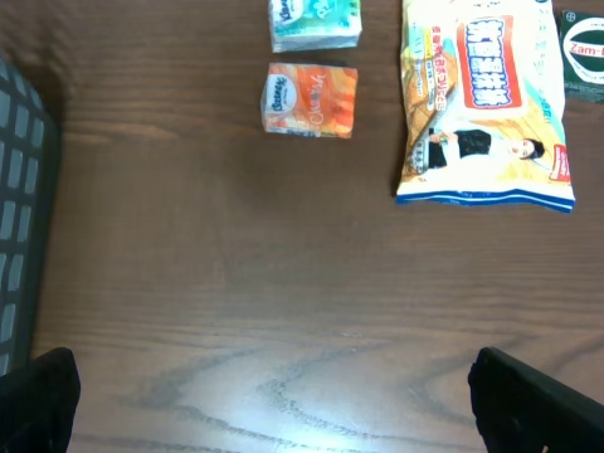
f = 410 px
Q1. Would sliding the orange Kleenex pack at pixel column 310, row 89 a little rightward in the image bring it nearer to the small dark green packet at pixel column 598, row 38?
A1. yes

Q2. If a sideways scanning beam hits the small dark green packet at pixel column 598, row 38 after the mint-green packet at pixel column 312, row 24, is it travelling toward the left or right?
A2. right

